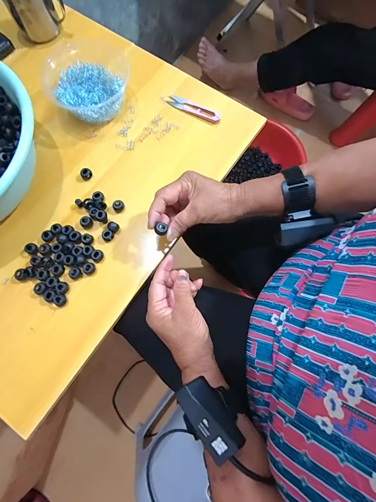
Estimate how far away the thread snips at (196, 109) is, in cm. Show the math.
Edge pixels: (167, 97), (220, 120)
Physical size ≈ 10.2 cm
Size in the image = √((220 − 167)² + (120 − 97)²) = 58 px
Focal length ≈ 260 px
Depth = focal length × physical size ÷ size in the image = 260 × 10.2 ÷ 58 = 45.7 cm
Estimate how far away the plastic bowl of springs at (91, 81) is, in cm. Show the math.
Edge pixels: (42, 81), (128, 81)
Physical size ≈ 14.3 cm
Size in the image = 128 − 42 = 86 px
Depth = focal length × physical size ÷ size in the image = 260 × 14.3 ÷ 86 = 43.2 cm
